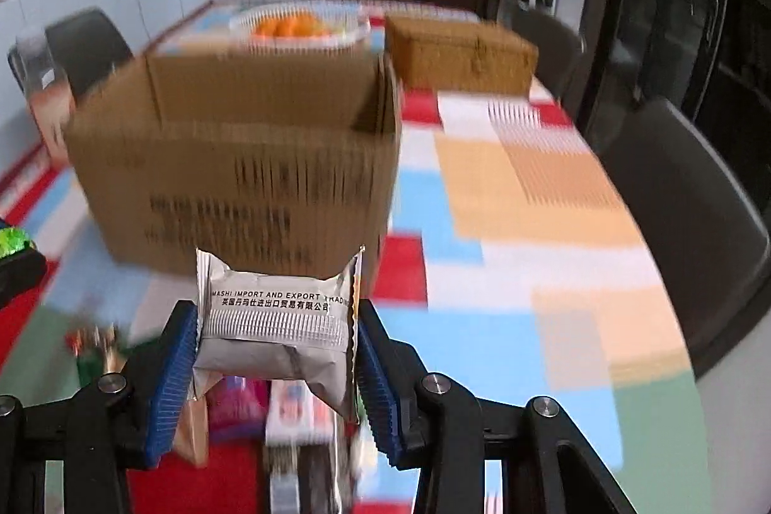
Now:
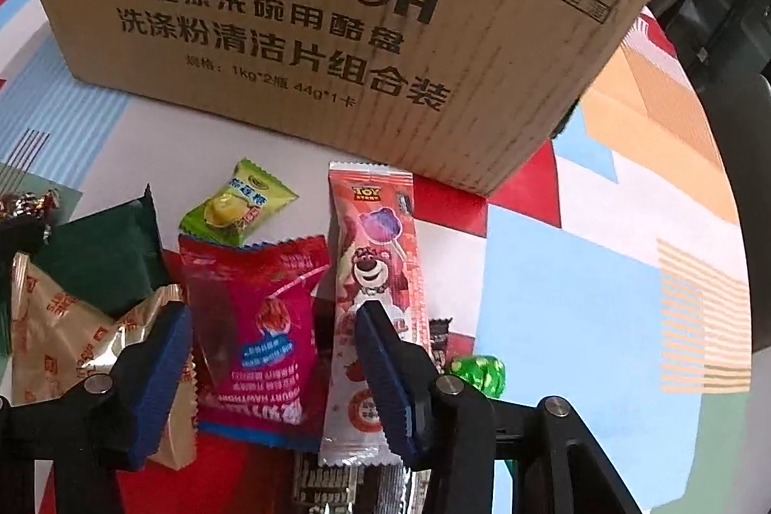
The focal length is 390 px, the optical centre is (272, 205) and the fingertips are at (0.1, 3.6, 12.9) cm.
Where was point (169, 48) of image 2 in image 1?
[173, 248]
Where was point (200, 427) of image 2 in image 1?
[210, 434]
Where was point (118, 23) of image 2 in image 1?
[144, 236]
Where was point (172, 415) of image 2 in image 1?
[192, 426]
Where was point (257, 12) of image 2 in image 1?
[214, 230]
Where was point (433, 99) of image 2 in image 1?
[306, 258]
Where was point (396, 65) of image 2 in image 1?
[284, 247]
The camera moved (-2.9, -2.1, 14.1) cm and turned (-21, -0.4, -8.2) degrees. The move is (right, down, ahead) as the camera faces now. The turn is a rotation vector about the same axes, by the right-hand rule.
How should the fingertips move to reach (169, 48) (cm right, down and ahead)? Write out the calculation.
Same point in image 1: (173, 248)
Lens distortion: too large to triangulate
Estimated depth ≈ 15.1 cm
Right of the camera ≈ -4.4 cm
Down from the camera ≈ -6.6 cm
From the fingertips = (right, down, depth) − fingertips = (-4.4, -6.6, 15.1) − (0.1, 3.6, 12.9) = (-4.5, -10.2, 2.2) cm
Is that point where the fingertips would close? no
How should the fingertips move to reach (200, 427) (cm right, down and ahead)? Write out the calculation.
Same point in image 1: (210, 434)
Lens distortion: too large to triangulate
Estimated depth ≈ 12.0 cm
Right of the camera ≈ -2.6 cm
Down from the camera ≈ 7.9 cm
From the fingertips = (right, down, depth) − fingertips = (-2.6, 7.9, 12.0) − (0.1, 3.6, 12.9) = (-2.7, 4.3, -0.9) cm
Is that point where the fingertips would close? no
